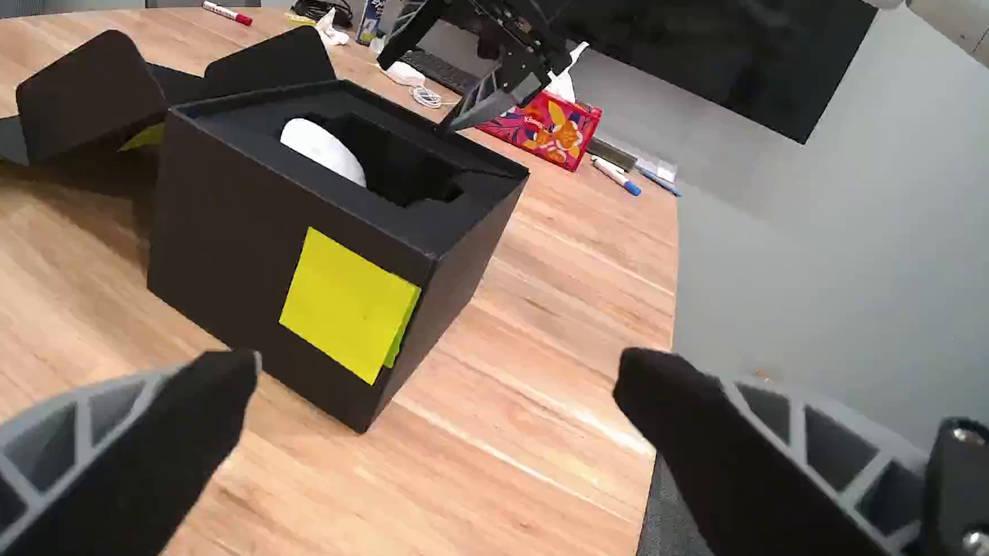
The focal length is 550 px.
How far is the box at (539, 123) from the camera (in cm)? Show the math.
True size ≈ 11.8 cm
Endpoints: (527, 150), (552, 95)
Apparent size = √((552 − 527)² + (150 − 95)²) = 60 px
Distance = focal length × true size / apparent size = 550 × 11.8 / 60 = 108.2 cm
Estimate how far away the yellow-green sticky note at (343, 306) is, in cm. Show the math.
True size ≈ 8.2 cm
Endpoints: (293, 278), (400, 339)
Apparent size = √((400 − 293)² + (339 − 278)²) = 123 px
Distance = focal length × true size / apparent size = 550 × 8.2 / 123 = 36.7 cm
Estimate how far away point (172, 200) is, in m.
0.376
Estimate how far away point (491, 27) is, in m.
0.409
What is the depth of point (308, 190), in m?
0.334
